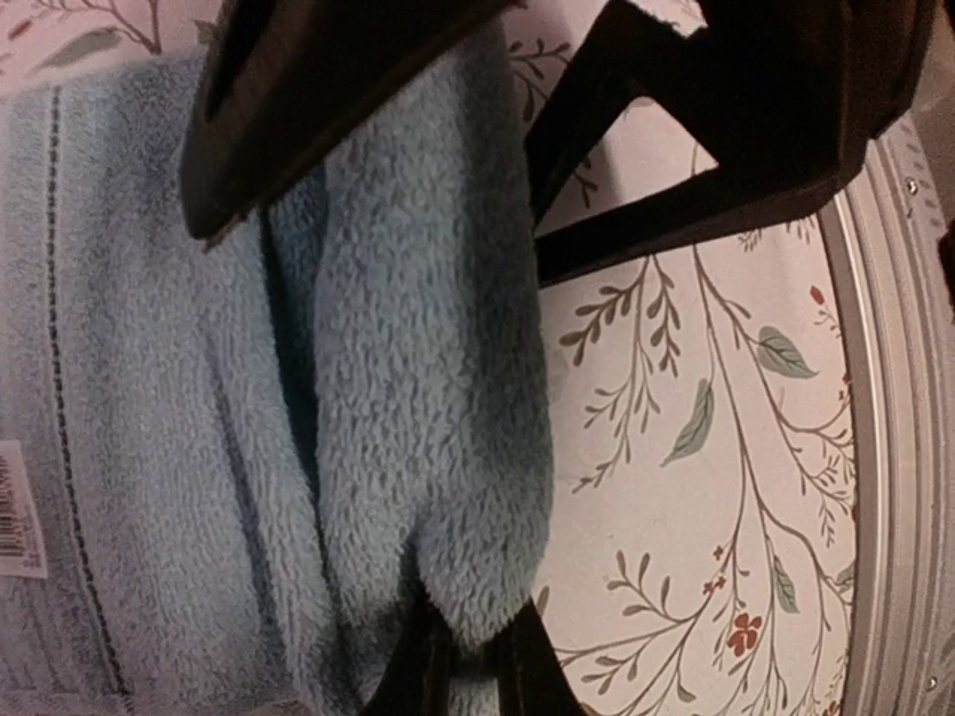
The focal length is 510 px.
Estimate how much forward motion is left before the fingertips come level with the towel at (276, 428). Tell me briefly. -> Still 16 mm.
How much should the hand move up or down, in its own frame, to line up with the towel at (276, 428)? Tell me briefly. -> The gripper should go 33 mm up.
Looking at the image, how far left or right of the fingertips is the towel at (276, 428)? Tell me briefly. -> Close to 39 mm to the left.
